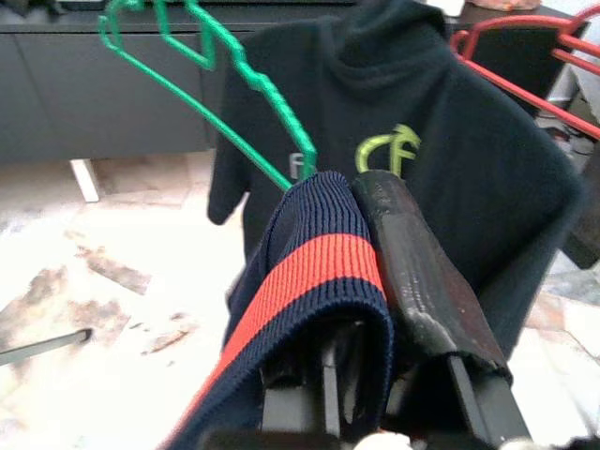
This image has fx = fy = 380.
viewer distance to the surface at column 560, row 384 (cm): 92.7
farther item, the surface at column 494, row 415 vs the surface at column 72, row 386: surface at column 72, row 386
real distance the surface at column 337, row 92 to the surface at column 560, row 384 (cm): 98.4
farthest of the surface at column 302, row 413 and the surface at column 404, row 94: surface at column 404, row 94
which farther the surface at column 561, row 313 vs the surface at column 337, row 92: surface at column 561, row 313
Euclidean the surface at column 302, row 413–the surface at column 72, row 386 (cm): 96.6
